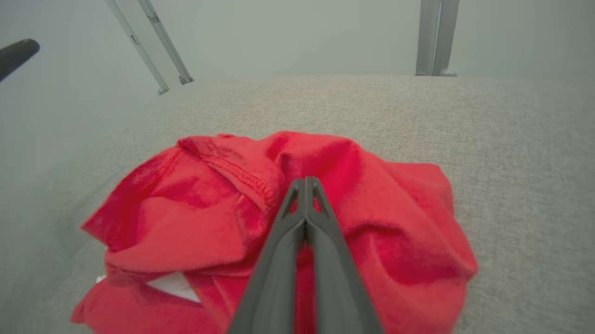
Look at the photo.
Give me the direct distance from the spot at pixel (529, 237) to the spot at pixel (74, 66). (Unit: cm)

111.5 centimetres

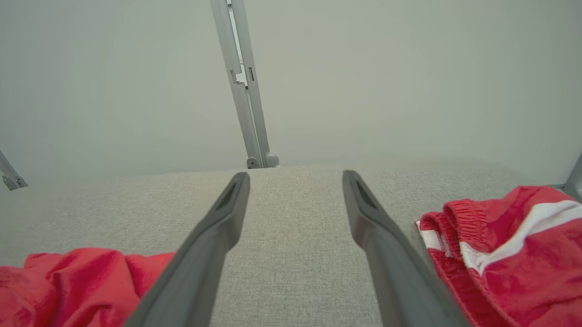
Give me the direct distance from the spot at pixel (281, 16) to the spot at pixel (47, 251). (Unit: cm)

61.2 centimetres

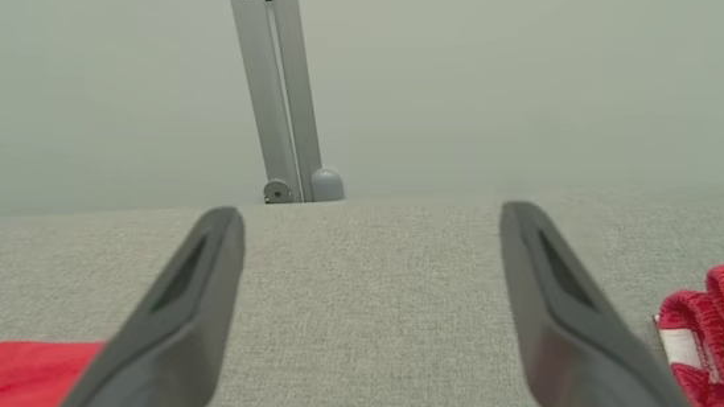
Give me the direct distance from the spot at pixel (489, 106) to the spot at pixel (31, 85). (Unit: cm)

55.8 centimetres

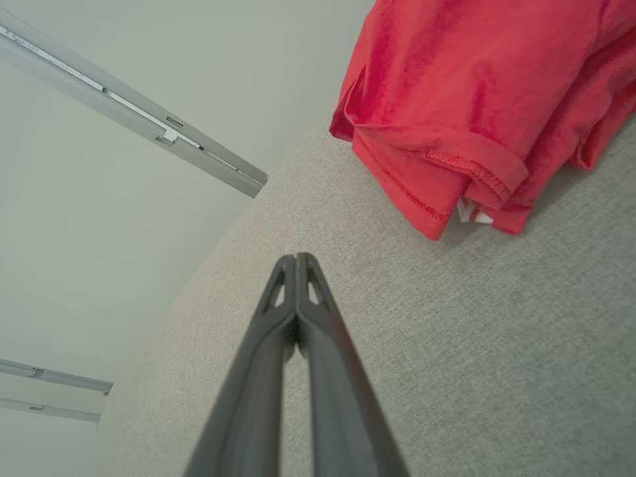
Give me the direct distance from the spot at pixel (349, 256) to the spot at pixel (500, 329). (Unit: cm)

11.4 centimetres

